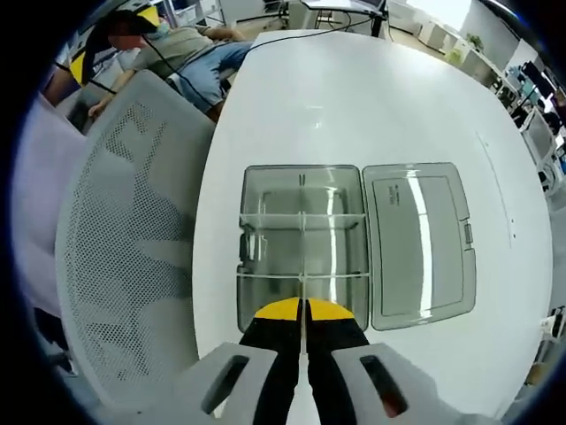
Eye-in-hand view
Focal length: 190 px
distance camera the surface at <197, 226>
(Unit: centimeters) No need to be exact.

roughly 22 centimeters

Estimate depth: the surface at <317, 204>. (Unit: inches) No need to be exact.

roughly 9 inches

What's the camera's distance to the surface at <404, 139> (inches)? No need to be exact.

roughly 10 inches

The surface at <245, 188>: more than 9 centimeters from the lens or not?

yes

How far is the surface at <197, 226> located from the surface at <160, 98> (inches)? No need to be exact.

roughly 8 inches

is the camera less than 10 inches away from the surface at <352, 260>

yes

